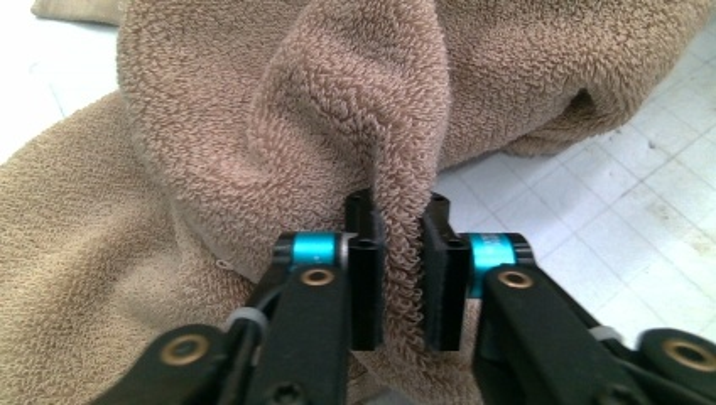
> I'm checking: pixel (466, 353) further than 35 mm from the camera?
Yes
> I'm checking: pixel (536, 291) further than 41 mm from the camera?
Yes
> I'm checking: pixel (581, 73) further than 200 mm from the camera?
No
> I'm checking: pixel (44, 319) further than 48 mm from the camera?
Yes
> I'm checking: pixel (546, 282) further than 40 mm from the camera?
Yes
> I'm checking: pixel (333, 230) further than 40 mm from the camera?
Yes
